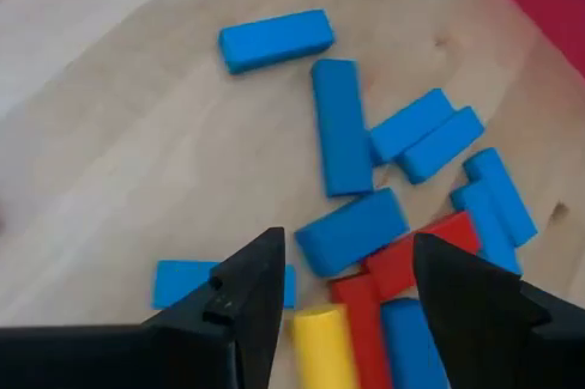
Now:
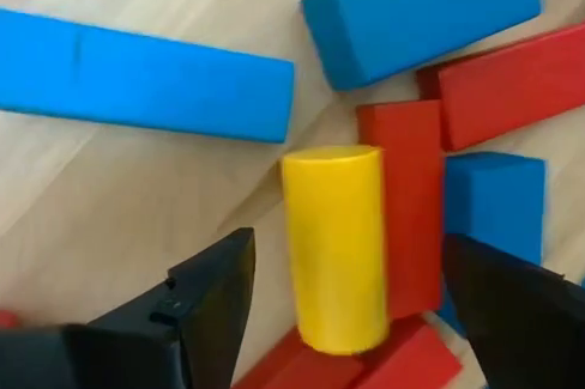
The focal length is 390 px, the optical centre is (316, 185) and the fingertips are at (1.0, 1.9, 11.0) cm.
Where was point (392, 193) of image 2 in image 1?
[354, 329]
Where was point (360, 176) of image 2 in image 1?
[335, 322]
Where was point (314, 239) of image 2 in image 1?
[314, 364]
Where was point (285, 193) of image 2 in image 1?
[295, 338]
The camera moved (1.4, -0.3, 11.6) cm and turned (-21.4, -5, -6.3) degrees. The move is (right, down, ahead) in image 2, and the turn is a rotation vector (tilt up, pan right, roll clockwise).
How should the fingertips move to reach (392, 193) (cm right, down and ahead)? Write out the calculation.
Same point in image 1: (354, 329)
Lens distortion: small
With the camera's turn undone = (354, 329) rotated by (21.4, 5, 6.3) degrees = (378, 183)
Shift in x = 378 - 392 = -14 px
Pixels from centre = 378 - 316 = 62 px
Depth = (focal length * move right - pixels from centre * move ahead) / shift = (390 * 1.4 - 62 * 11.6) / (-14) = (546 - 719.2) / (-14) = -173.2 / (-14) = 12.4 cm
Right of the camera = (x - centre x) * depth / focal length = (392 - 316) * 12.4 / 390 = 2.4 cm
Down from the camera = (y - centre y) * depth / focal length = (193 - 185) * 12.4 / 390 = 0.3 cm
From the fingertips = (right, down, depth) - fingertips = (2.4, 0.3, 12.4) - (1.0, 1.9, 11.0) = (1.4, -1.6, 1.4) cm
Between the fingers? no
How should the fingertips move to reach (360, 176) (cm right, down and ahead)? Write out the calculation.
Same point in image 1: (335, 322)
Lens distortion: small
With the camera's turn undone = (335, 322) rotated by (21.4, 5, 6.3) degrees = (361, 175)
Shift in x = 361 - 360 = 1 px, too small to triangulate
Depth by eye ≈ 10.7 cm
Right of the camera = (x - centre x) * depth / focal length = (360 - 316) * 10.7 / 390 = 1.2 cm
Down from the camera = (y - centre y) * depth / focal length = (176 - 185) * 10.7 / 390 = -0.2 cm
From the fingertips = (right, down, depth) - fingertips = (1.2, -0.2, 10.7) - (1.0, 1.9, 11.0) = (0.2, -2.1, -0.3) cm
Between the fingers? no
